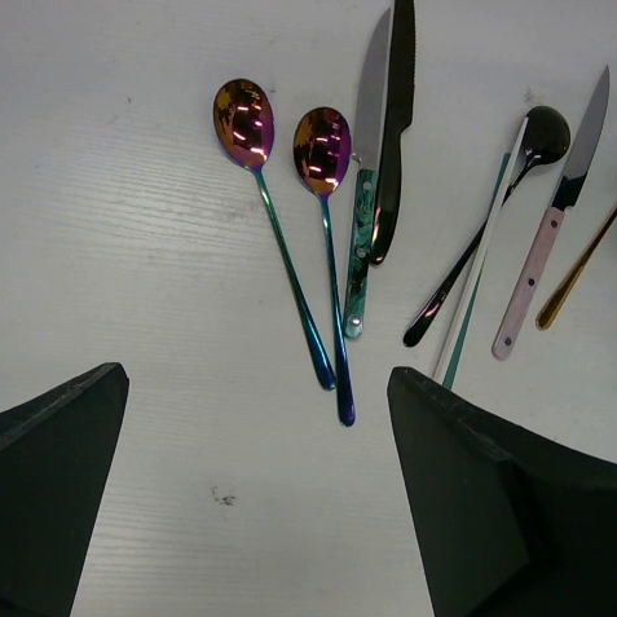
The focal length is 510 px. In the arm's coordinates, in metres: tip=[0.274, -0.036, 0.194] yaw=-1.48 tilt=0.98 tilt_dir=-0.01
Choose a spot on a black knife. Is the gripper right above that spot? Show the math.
Black knife: at (402, 42)
Going straight down, the gripper lands at: (226, 370)
Offset right in the image ≈ 0.119 m
Offset up in the image ≈ 0.229 m
Image right, in the arm's axes = (cos(yaw), sin(yaw)) = (cos(-1.48), sin(-1.48)) = (0.091, -0.996)
Image up, in the arm's axes = (-sin(yaw), cos(yaw)) = (0.996, 0.091)
Move = offset right · image right + offset up · image up = 0.119 · (0.091, -0.996) + 0.229 · (0.996, 0.091) = (0.239, -0.098) m
Goal = tip + move = (0.274, -0.036) + (0.239, -0.098) = (0.513, -0.134) m
Distance to move = √(0.239² + (-0.098)²) = 0.258 m
Lined up (within 0.02 m)? 0.258 ≥ 0.02, so no
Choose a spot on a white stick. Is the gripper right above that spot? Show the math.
White stick: at (477, 264)
Going straight down, the gripper lands at: (226, 370)
Offset right in the image ≈ 0.170 m
Offset up in the image ≈ 0.073 m
Image right, in the arm's axes = (cos(yaw), sin(yaw)) = (cos(-1.48), sin(-1.48)) = (0.091, -0.996)
Image up, in the arm's axes = (-sin(yaw), cos(yaw)) = (0.996, 0.091)
Move = offset right · image right + offset up · image up = 0.170 · (0.091, -0.996) + 0.073 · (0.996, 0.091) = (0.088, -0.163) m
Goal = tip + move = (0.274, -0.036) + (0.088, -0.163) = (0.362, -0.199) m
Distance to move = √(0.088² + (-0.163)²) = 0.185 m
Lined up (within 0.02 m)? 0.185 ≥ 0.02, so no
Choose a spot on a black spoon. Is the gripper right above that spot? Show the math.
Black spoon: at (546, 141)
Going straight down, the gripper lands at: (226, 370)
Offset right in the image ≈ 0.221 m
Offset up in the image ≈ 0.161 m
Image right, in the arm's axes = (cos(yaw), sin(yaw)) = (cos(-1.48), sin(-1.48)) = (0.091, -0.996)
Image up, in the arm's axes = (-sin(yaw), cos(yaw)) = (0.996, 0.091)
Move = offset right · image right + offset up · image up = 0.221 · (0.091, -0.996) + 0.161 · (0.996, 0.091) = (0.180, -0.205) m
Goal = tip + move = (0.274, -0.036) + (0.180, -0.205) = (0.454, -0.241) m
Distance to move = √(0.180² + (-0.205)²) = 0.273 m
Lined up (within 0.02 m)? 0.273 ≥ 0.02, so no
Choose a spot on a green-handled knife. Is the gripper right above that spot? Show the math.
Green-handled knife: at (374, 74)
Going straight down, the gripper lands at: (226, 370)
Offset right in the image ≈ 0.099 m
Offset up in the image ≈ 0.205 m
Image right, in the arm's axes = (cos(yaw), sin(yaw)) = (cos(-1.48), sin(-1.48)) = (0.091, -0.996)
Image up, in the arm's axes = (-sin(yaw), cos(yaw)) = (0.996, 0.091)
Move = offset right · image right + offset up · image up = 0.099 · (0.091, -0.996) + 0.205 · (0.996, 0.091) = (0.213, -0.080) m
Goal = tip + move = (0.274, -0.036) + (0.213, -0.080) = (0.487, -0.116) m
Distance to move = √(0.213² + (-0.080)²) = 0.228 m
Lined up (within 0.02 m)? 0.228 ≥ 0.02, so no
